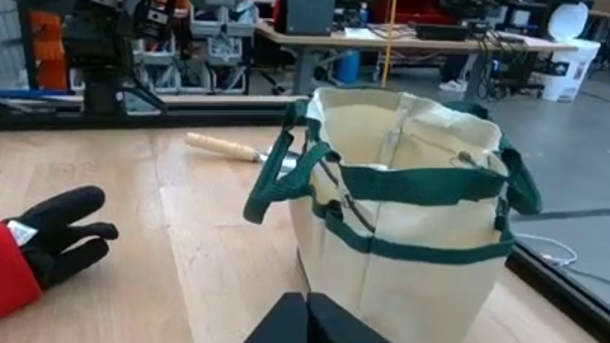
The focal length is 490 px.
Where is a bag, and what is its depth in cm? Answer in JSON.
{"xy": [406, 182], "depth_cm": 25.6}
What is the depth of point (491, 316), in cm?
38.8
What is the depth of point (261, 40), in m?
3.439
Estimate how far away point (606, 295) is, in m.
1.933
